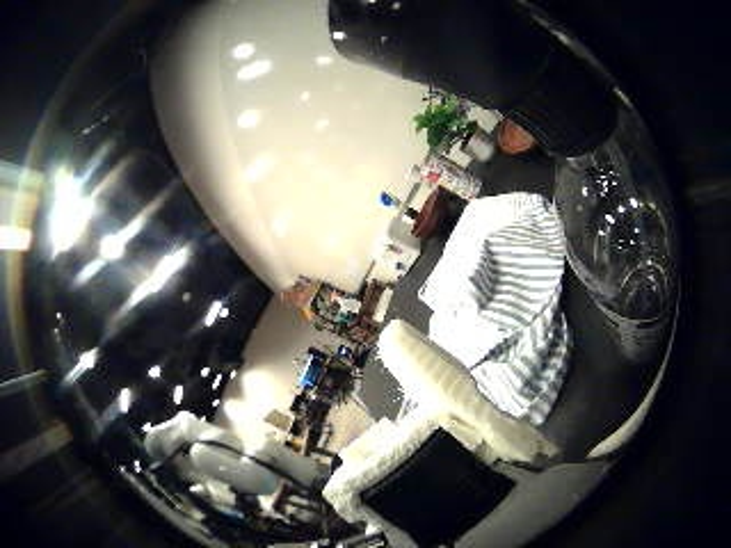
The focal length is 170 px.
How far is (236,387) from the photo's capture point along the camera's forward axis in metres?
4.305

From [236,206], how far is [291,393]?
18.514ft

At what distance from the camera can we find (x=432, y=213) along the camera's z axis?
47.1cm

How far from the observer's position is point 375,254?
0.792 m

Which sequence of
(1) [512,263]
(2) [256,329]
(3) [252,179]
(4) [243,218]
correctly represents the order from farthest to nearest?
(2) [256,329] → (4) [243,218] → (3) [252,179] → (1) [512,263]

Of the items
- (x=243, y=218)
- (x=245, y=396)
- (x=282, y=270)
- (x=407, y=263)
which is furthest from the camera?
(x=245, y=396)

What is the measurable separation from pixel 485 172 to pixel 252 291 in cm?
614.7

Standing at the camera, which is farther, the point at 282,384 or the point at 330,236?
the point at 282,384

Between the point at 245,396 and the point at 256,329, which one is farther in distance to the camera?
the point at 256,329

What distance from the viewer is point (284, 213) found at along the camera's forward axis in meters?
1.493

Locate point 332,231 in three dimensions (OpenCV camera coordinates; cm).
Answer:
(-24.7, -32.2, 142.2)

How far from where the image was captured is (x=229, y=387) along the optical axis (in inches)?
166.51

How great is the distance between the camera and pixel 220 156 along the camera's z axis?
4.280ft

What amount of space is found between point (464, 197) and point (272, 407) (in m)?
6.809

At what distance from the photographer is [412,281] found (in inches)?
26.27

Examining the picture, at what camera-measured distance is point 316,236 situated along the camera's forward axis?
158.8cm

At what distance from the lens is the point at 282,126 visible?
730mm

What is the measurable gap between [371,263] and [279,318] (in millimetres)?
5852

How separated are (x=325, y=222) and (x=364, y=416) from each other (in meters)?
2.735

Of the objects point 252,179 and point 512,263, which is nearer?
point 512,263

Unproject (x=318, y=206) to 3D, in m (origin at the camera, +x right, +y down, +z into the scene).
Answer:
(-0.322, -0.475, 1.226)

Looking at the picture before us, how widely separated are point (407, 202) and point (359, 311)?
3.289 ft

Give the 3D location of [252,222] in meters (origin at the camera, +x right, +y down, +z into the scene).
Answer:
(-1.524, -0.662, 2.111)
